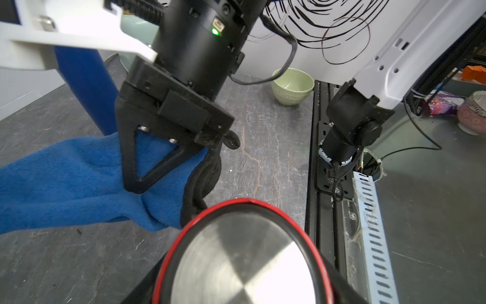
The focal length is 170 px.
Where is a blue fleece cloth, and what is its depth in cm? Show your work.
Position in the image: (61, 187)
Endpoints: (103, 137), (104, 221)
Span in the image = √((104 − 103)² + (221 − 137)²) = 84 px
Actual span ≈ 6.2 cm
Distance from the camera = focal length × actual span / span in the image = 170 × 6.2 / 84 = 12.5 cm
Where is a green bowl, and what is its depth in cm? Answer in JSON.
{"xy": [291, 95], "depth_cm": 44.3}
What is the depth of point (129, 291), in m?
0.23
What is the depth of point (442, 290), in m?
0.25
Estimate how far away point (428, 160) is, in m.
0.40
